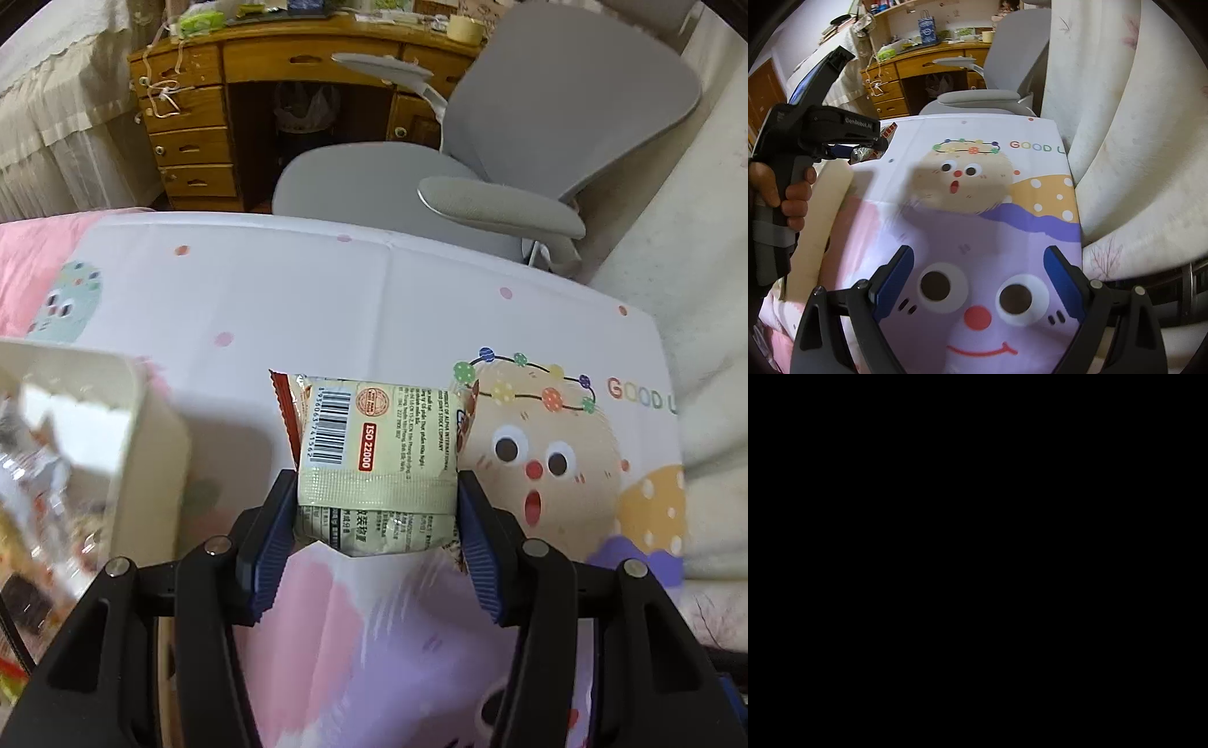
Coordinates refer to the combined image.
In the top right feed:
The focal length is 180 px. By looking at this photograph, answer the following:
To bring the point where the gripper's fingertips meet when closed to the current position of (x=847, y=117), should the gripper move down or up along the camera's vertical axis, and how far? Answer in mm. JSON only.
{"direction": "up", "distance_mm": 105}

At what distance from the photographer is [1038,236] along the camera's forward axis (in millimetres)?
226

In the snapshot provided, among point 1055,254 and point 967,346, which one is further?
point 967,346

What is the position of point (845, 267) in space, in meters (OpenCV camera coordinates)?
(-0.218, 0.114, 0.208)

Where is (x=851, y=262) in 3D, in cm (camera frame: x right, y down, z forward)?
(-20.5, 10.3, 21.4)

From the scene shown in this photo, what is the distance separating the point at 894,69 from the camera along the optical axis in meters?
0.870

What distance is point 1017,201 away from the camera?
0.258 m

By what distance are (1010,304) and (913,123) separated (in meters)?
0.430

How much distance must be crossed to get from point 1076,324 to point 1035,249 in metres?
0.123

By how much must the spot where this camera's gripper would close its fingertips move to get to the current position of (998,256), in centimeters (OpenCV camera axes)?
(2.4, 3.8, 8.7)

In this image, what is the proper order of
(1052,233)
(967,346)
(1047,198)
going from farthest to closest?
1. (1047,198)
2. (1052,233)
3. (967,346)

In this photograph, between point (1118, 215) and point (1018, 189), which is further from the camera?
point (1018, 189)

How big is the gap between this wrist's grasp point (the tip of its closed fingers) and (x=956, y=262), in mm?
102

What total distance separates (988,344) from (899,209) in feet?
0.767

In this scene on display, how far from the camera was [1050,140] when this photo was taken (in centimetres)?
32.6

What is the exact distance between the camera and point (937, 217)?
0.251 metres

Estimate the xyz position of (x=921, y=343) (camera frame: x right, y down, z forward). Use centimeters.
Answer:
(-7.3, 18.2, 15.6)

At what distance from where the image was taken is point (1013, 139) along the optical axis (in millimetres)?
332

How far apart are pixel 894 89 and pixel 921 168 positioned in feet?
3.775

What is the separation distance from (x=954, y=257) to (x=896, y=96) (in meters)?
1.335

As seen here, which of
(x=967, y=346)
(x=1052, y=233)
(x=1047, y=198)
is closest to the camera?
(x=967, y=346)

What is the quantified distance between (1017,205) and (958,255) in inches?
4.35

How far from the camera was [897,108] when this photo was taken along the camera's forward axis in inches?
45.76

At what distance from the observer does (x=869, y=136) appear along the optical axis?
137 mm

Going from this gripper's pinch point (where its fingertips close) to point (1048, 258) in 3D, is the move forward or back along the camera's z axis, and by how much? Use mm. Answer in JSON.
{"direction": "back", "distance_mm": 22}

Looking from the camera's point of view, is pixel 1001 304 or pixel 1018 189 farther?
pixel 1018 189

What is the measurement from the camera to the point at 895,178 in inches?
11.70
